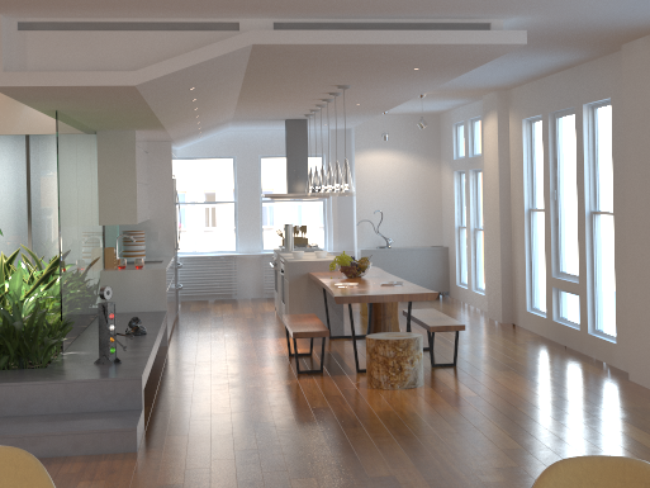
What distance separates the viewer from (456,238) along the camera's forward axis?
52.4 feet

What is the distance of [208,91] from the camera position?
9320 mm

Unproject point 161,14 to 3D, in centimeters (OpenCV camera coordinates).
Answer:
(-102, -143, 705)

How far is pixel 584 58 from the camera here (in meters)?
9.79

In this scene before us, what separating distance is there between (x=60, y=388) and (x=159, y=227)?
22.6 ft

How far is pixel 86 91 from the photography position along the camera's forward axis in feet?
24.4

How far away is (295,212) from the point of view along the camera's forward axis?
17.3 meters

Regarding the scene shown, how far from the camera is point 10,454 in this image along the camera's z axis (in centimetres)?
394

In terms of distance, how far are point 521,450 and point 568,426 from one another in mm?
748

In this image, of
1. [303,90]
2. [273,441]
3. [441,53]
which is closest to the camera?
[273,441]

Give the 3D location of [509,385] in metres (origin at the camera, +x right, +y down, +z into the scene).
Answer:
(1.47, 1.13, 8.91)

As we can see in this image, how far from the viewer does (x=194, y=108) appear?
10.5 meters

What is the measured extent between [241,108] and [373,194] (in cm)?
460

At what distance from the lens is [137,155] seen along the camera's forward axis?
12.1m

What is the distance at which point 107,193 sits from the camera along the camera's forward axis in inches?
467

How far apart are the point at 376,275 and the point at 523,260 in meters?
1.89

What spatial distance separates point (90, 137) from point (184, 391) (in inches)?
130

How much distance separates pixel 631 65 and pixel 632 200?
1.07 m

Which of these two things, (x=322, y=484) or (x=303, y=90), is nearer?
(x=322, y=484)

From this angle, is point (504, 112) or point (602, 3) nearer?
point (602, 3)

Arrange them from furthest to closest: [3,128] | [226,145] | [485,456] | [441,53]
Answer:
[226,145]
[3,128]
[441,53]
[485,456]

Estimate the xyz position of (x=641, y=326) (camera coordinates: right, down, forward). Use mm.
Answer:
(2473, 645, 8662)

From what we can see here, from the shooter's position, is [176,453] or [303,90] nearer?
[176,453]
